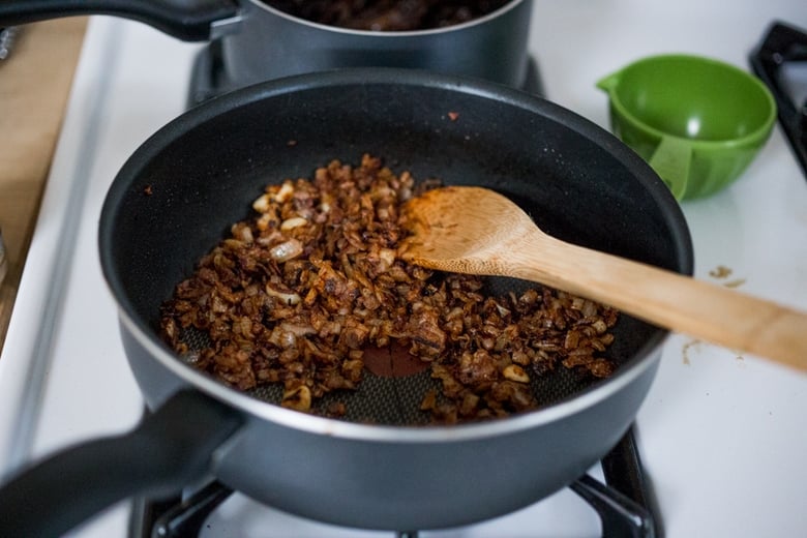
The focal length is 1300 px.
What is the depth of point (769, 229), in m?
0.79
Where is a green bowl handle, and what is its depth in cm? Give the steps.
Location: (673, 163)
Edges: (668, 137), (679, 199)
Span in pixels = √((679 − 668)² + (199 − 137)²) = 63 px
Actual span ≈ 3.7 cm
Distance from the camera = focal length × actual span / span in pixels = 1300 × 3.7 / 63 = 76.3 cm
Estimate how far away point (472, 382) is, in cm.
67.3
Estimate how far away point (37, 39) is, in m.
0.87
